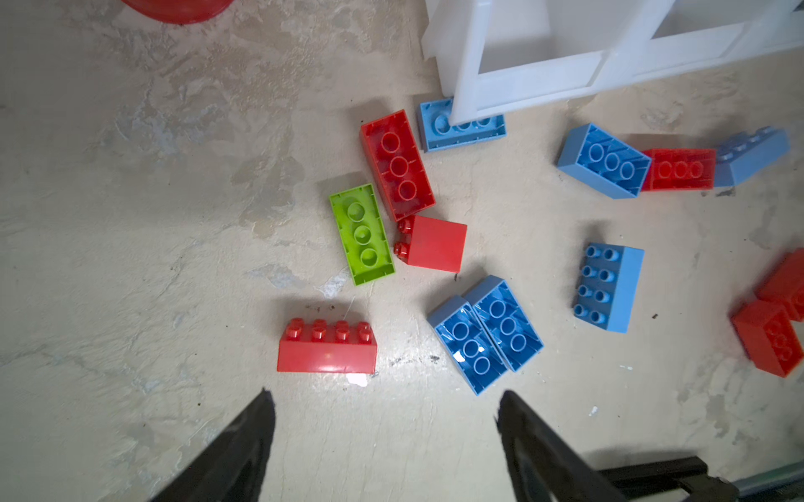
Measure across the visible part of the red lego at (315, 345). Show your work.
Physical span ≈ 6.3 cm
Edge pixels: (279, 344), (377, 347)
Span in pixels = √((377 − 279)² + (347 − 344)²) = 98 px
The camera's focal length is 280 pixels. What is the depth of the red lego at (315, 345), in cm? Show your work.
Distance from the camera = focal length × physical span ÷ span in pixels = 280 × 6.3 ÷ 98 = 18.0 cm
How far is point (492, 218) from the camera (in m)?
0.230
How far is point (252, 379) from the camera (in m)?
0.207
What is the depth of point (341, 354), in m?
0.185
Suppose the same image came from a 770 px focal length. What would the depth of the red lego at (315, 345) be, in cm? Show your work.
Distance from the camera = focal length × physical span ÷ span in pixels = 770 × 6.3 ÷ 98 = 49.5 cm
